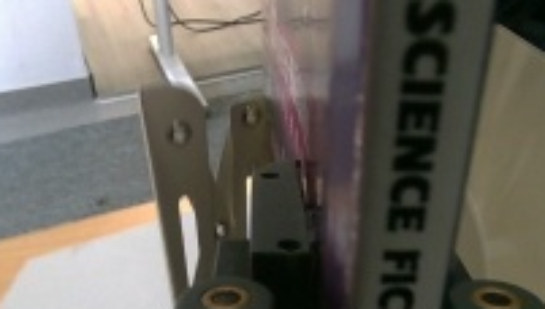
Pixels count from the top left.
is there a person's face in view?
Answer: No, no face visible.
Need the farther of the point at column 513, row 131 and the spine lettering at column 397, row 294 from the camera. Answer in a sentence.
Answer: Between the point at column 513, row 131 and the spine lettering at column 397, row 294, the one lying at greater depth is the point at column 513, row 131.
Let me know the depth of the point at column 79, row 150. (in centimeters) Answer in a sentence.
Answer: The camera sees the point at column 79, row 150 at a depth of 164 cm.
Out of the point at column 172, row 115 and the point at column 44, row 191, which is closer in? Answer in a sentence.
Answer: Between the point at column 44, row 191 and the point at column 172, row 115, the nearer to the camera turns out to be the point at column 172, row 115.
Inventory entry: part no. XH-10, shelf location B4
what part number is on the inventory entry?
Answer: XH-10
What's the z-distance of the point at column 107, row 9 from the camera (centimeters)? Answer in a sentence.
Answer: The distance from the camera to the point at column 107, row 9 is 243 cm.
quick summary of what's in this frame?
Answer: A close-up of a book spine with large black lettering beside metal gripper parts, with a pale surface, grey flooring and a cable in the background.
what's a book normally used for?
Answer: Reading.
